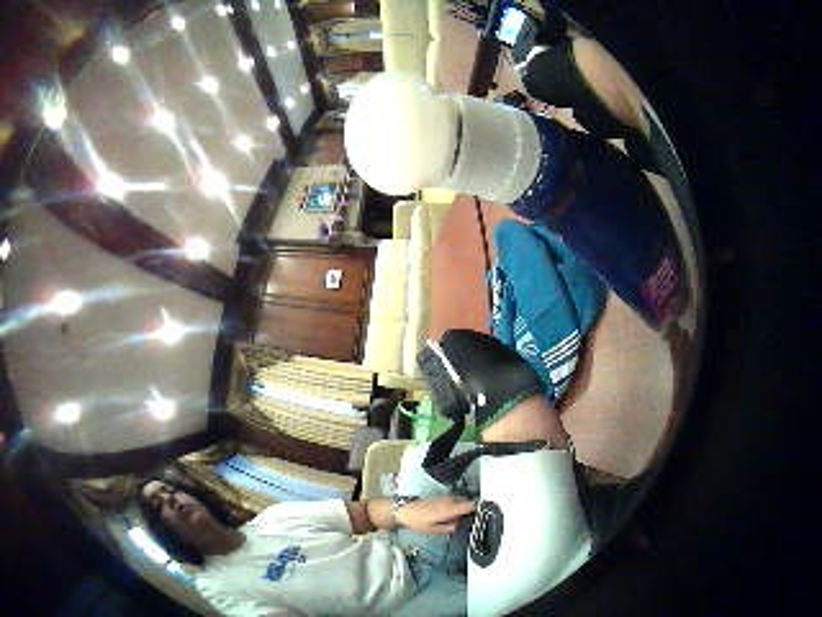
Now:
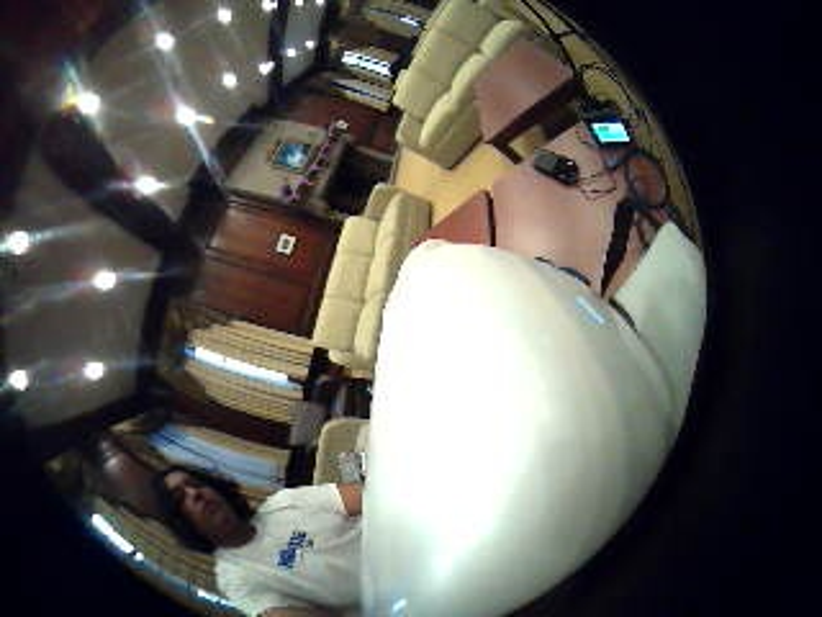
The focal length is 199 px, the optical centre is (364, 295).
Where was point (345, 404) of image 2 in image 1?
[399, 426]
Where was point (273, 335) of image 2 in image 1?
[331, 366]
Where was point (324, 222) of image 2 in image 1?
[366, 252]
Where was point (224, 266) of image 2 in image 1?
[280, 308]
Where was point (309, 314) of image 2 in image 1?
[363, 342]
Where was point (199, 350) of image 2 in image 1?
[266, 387]
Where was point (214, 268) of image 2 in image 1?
[271, 312]
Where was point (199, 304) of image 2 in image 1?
[262, 346]
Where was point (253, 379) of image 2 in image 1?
[315, 409]
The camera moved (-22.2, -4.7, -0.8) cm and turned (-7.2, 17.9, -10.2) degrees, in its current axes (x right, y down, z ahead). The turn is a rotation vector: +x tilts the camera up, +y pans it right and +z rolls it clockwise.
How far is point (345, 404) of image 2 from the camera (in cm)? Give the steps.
In image 1: (399, 426)
Lens distortion: too large to triangulate
Depth ≈ 161.9 cm
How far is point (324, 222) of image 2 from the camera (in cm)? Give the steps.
In image 1: (366, 252)
Lens distortion: small
Without the rotation = (366, 252) rotated by (7.2, -17.9, 10.2) degrees = (312, 218)
Parallax in x = 312 − 324 = -12 px
Pixels from centre = 312 − 364 = -52 px
Depth = (focal length × move right − pixels from centre × move ahead) / parallax = (199 × (-22.2) − (-52) × (-0.8)) / (-12) = (-4417.8 − 41.6) / (-12) = -4459.4 / (-12) = 371.6 cm
